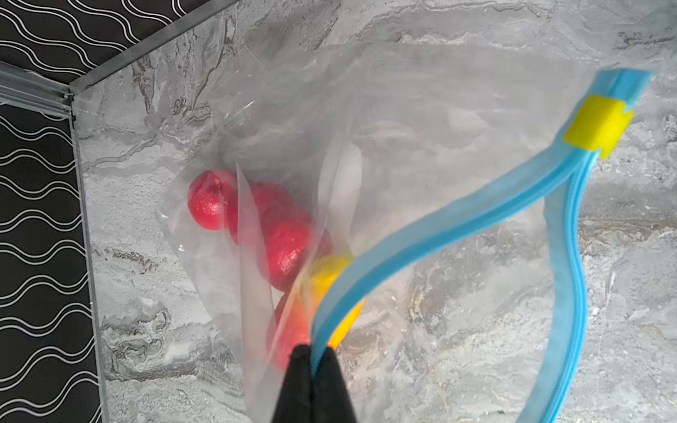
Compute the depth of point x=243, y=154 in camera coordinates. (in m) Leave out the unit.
0.379
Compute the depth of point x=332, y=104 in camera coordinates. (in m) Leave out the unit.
0.351
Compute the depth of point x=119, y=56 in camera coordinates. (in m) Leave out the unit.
0.454
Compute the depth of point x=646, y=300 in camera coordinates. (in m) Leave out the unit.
0.280
